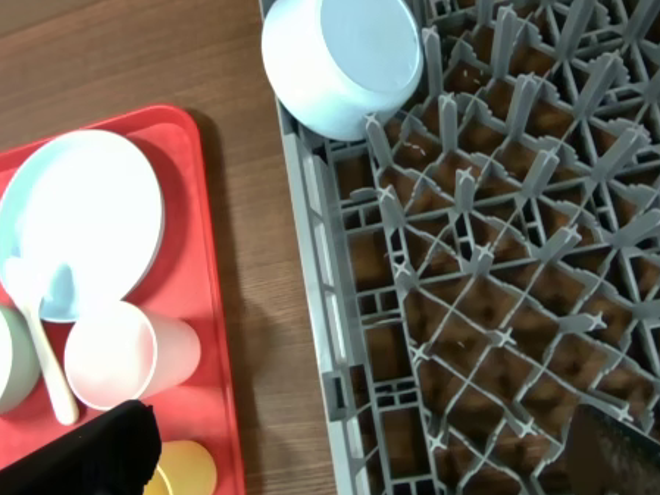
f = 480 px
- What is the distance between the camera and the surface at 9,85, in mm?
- 547 millimeters
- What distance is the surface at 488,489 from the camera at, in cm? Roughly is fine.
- 34 centimeters
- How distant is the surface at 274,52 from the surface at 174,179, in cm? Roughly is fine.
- 20 centimeters
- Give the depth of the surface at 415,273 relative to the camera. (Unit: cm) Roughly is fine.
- 37 centimeters
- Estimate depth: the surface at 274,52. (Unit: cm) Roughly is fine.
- 32 centimeters
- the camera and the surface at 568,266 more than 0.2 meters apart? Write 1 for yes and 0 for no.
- 1
